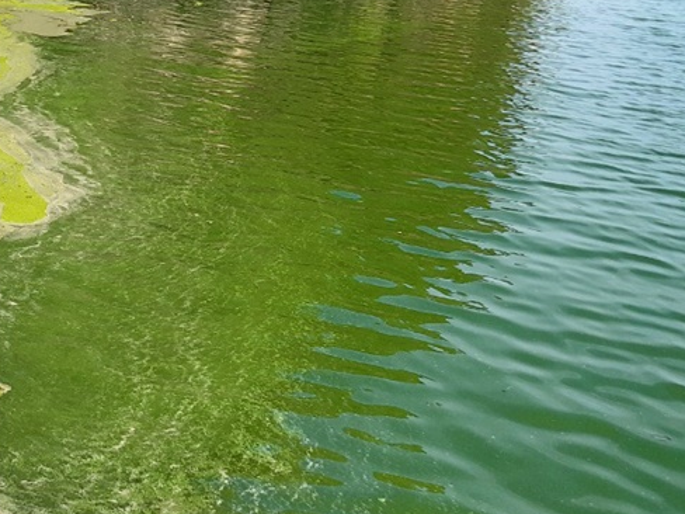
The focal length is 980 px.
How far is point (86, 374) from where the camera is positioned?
22.9ft

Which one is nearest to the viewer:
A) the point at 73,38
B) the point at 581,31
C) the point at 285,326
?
the point at 285,326

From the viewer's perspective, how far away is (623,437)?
6787 mm

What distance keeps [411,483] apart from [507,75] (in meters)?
12.6

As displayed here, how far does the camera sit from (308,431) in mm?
6615

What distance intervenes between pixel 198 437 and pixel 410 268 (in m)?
3.29

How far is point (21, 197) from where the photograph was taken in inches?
391

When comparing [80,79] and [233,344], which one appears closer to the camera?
[233,344]

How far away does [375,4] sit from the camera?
24.6m

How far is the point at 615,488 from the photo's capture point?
6.26 m

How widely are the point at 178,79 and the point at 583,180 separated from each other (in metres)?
6.66

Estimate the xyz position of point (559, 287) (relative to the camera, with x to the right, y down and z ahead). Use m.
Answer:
(2.00, 0.28, 9.00)

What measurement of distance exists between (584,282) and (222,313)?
3426 millimetres

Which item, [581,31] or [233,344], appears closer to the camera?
[233,344]

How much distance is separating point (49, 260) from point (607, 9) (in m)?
20.6

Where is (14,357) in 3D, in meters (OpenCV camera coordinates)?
(-2.35, 0.72, 7.11)

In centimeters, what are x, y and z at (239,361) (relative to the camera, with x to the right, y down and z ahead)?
(-77, 78, 738)

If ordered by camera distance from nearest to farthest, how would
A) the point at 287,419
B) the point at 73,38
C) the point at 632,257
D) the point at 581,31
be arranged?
the point at 287,419 → the point at 632,257 → the point at 73,38 → the point at 581,31

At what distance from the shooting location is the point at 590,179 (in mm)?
11973

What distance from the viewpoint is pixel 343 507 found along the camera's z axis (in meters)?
5.91

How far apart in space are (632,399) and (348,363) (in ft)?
6.99

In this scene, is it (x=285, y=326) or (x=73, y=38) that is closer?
(x=285, y=326)

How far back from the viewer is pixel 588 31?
22.3 metres
